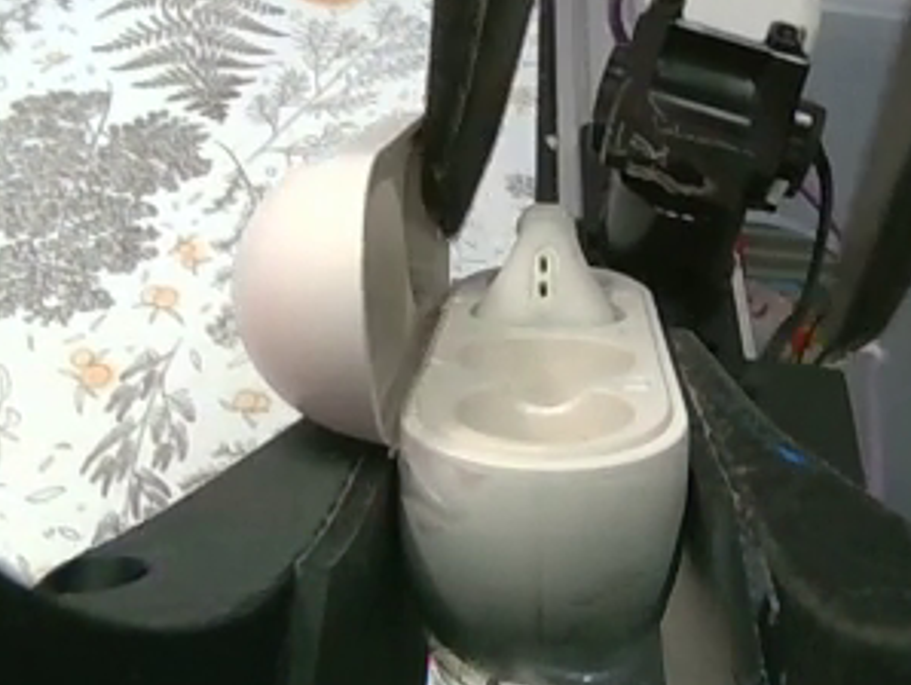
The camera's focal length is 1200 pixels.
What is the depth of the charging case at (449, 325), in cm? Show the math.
Actual size ≈ 4.9 cm
Opposite edges: (334, 154), (651, 626)
Size in pixels = √((651 − 334)² + (626 − 154)²) = 569 px
Distance = focal length × actual size ÷ size in pixels = 1200 × 4.9 ÷ 569 = 10.3 cm
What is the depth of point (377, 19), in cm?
68.2
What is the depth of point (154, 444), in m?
0.455
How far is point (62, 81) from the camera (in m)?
0.603
